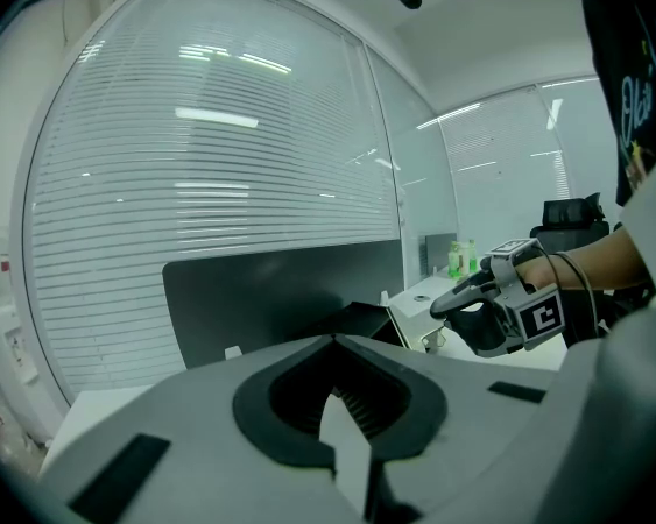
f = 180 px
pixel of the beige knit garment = Not in frame
